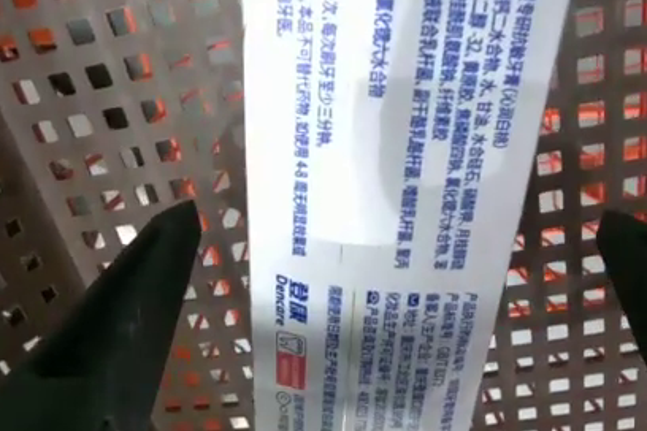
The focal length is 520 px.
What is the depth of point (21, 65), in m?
0.14
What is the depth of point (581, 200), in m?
0.14
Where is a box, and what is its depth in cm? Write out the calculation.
Position in the image: (392, 222)
Endpoints: (249, 232), (516, 232)
Size in the image = 516 - 249 = 267 px
Real size ~ 4.2 cm
Distance from the camera = focal length * real size / size in the image = 520 * 4.2 / 267 = 8.2 cm
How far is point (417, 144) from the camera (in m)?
0.07
